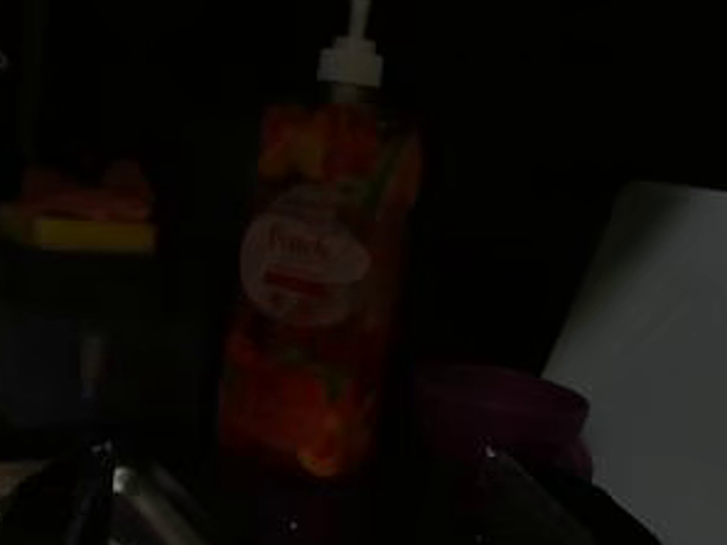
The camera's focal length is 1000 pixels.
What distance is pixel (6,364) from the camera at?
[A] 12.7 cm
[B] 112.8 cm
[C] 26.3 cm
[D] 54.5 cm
D
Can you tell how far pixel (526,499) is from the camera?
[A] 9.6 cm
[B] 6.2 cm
A
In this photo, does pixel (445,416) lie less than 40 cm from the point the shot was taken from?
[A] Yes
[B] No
B
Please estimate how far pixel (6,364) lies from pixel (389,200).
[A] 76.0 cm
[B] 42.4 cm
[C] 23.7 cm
C
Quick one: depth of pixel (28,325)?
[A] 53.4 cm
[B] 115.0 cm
A
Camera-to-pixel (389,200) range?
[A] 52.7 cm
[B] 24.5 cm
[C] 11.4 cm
A
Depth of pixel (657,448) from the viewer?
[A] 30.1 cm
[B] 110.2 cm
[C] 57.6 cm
C
